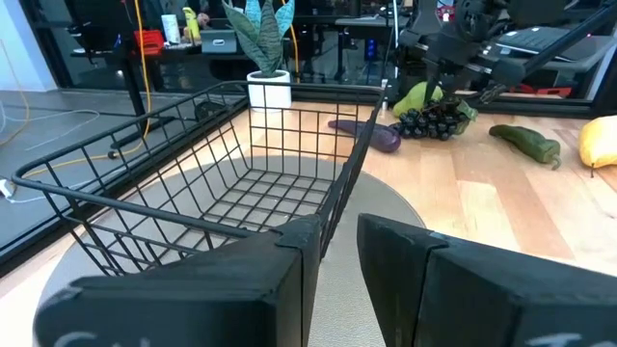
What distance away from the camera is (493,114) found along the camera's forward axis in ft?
2.253

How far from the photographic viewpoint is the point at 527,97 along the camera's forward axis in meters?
0.691

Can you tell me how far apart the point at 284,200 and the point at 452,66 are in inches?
13.01

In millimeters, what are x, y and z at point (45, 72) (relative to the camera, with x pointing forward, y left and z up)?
(3587, 3089, 1189)

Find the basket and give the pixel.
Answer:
[222, 165]

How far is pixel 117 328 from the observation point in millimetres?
37

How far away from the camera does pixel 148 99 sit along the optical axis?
9.330 ft

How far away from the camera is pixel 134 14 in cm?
235.7

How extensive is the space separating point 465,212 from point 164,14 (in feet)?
9.637

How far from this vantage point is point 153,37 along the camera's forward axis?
2499mm

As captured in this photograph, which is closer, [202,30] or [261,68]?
[261,68]

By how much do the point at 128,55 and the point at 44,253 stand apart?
264.4 cm

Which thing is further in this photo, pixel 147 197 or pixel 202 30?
pixel 202 30

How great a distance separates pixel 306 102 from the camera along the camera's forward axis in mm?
764

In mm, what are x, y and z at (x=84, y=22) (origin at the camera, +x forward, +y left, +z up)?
(2308, 1699, 1140)

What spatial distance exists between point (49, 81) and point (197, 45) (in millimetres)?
2549

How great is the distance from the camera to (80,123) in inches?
121.62

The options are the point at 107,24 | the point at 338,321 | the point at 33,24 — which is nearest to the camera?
the point at 338,321
